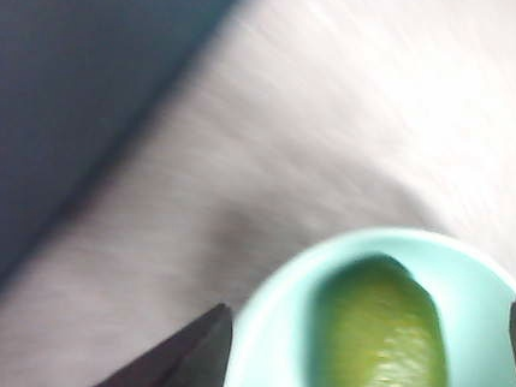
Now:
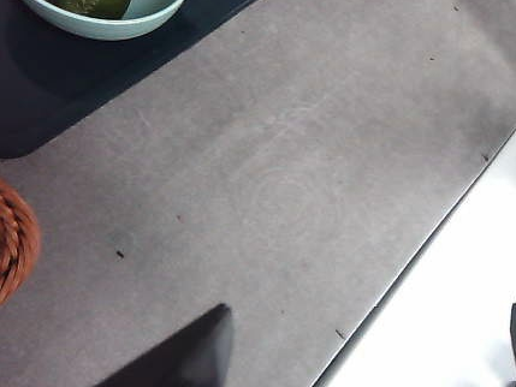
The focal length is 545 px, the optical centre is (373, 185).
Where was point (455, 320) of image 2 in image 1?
out of view
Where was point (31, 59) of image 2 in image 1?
out of view
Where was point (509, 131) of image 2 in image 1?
out of view
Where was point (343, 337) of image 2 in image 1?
out of view
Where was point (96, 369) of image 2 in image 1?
out of view
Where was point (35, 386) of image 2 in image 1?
out of view
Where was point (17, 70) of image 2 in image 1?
out of view
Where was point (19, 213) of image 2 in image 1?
out of view
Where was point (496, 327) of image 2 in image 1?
out of view
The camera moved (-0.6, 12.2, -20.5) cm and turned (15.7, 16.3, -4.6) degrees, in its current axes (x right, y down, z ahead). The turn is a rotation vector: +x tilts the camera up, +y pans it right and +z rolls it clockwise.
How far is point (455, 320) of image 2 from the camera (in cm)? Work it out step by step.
Match in image 1: out of view, so can't triangulate
Estimated depth ≈ 44.7 cm
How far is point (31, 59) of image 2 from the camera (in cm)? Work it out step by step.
Match in image 1: out of view, so can't triangulate
Estimated depth ≈ 36.5 cm
